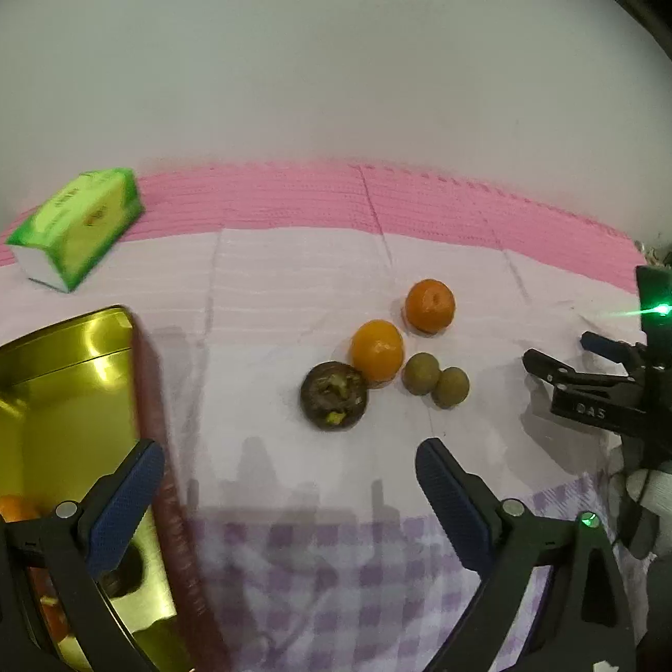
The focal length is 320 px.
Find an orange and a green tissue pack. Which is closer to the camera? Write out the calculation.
Orange: at (377, 348), depth ≈ 18.5 cm
Green tissue pack: at (58, 243), depth ≈ 21.6 cm
Comparison: 18.5 < 21.6
Answer: orange
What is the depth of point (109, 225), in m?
0.270
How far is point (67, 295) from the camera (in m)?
0.251
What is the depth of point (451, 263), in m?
0.269
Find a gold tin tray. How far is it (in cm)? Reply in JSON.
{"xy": [44, 411], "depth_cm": 18.6}
